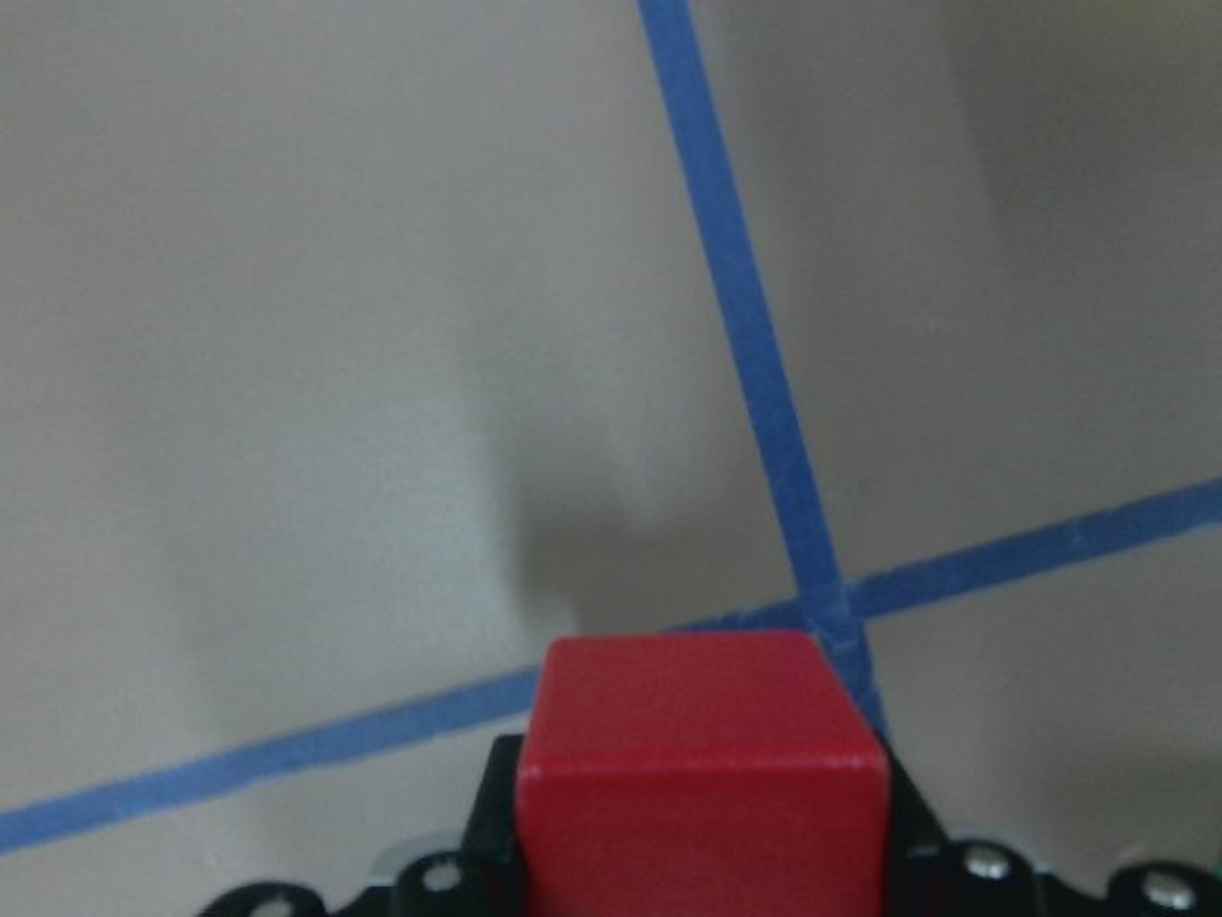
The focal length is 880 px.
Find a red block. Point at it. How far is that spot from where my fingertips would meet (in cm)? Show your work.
Where the fingertips would meet: pixel (684, 778), depth ~ 16.0 cm
Red block: pixel (701, 772), depth ~ 12.9 cm
Ahead = object depth - fingertip depth = 12.9 - 16.0 = -3.1 cm
Right of the fingertips ~ 0.0 cm
Down from the fingertips ~ -1.2 cm
Straight-line distance = sqrt(ahead**2 + right**2 + down**2) = sqrt((-3.1)**2 + 0.0**2 + (-1.2)**2) = 3.3 cm
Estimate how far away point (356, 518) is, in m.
0.215
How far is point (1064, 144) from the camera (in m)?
0.200
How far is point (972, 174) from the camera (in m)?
0.201
